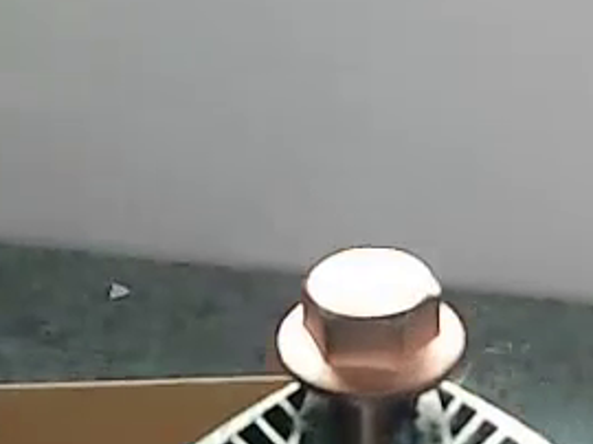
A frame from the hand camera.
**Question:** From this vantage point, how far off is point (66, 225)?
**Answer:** around 52.2 cm

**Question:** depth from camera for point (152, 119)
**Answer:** around 49.7 cm

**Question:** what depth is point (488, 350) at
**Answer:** around 53.4 cm

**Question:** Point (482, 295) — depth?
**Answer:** around 58.0 cm

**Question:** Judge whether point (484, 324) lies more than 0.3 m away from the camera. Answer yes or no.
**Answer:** yes

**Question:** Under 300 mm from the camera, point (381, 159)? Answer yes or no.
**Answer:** no

